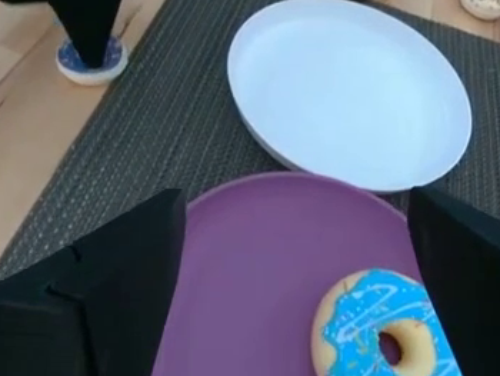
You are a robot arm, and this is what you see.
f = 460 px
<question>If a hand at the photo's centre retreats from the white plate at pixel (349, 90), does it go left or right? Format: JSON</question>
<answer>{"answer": "left"}</answer>
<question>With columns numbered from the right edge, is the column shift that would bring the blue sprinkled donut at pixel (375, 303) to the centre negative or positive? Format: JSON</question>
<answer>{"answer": "positive"}</answer>
